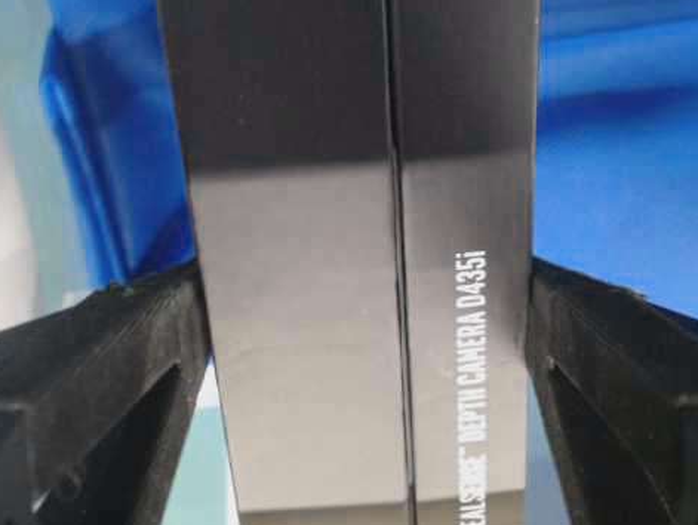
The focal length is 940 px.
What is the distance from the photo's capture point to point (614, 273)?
0.254 metres

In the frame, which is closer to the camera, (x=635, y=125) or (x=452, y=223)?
(x=452, y=223)

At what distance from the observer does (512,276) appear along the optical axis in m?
0.148

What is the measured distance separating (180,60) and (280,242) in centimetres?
3.1

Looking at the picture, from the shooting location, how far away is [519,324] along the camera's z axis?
0.153 m

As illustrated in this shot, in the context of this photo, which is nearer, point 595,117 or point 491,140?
point 491,140

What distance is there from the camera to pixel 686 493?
0.336 ft

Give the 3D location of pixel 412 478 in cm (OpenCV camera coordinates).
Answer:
(1.1, 3.8, 16.8)

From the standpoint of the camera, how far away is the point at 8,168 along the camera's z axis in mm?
170

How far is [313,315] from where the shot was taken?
0.148 metres

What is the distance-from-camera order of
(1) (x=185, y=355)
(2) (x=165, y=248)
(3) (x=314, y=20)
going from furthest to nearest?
(2) (x=165, y=248)
(1) (x=185, y=355)
(3) (x=314, y=20)

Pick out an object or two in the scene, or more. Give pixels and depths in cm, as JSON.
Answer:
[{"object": "box", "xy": [341, 220], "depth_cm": 14.0}]

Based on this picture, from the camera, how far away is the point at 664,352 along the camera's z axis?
4.34 inches

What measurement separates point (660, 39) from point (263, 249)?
0.130 meters

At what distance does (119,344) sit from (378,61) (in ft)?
0.168

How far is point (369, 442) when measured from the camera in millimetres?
162

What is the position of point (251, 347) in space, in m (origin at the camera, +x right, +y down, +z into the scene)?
(-0.016, 0.014, 0.150)

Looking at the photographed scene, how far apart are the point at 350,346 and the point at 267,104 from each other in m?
0.043
